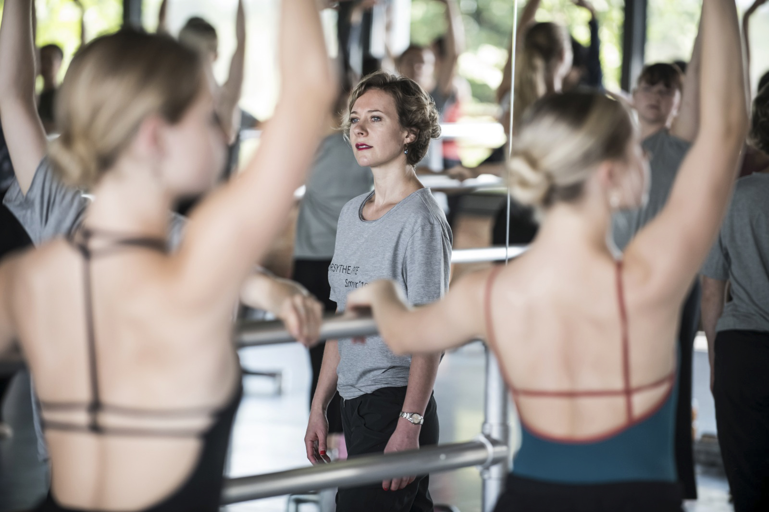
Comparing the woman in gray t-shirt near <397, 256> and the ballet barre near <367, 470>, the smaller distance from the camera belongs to the ballet barre.
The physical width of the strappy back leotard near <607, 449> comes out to 0.36 m.
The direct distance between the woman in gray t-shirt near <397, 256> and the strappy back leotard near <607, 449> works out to 1.08 m.
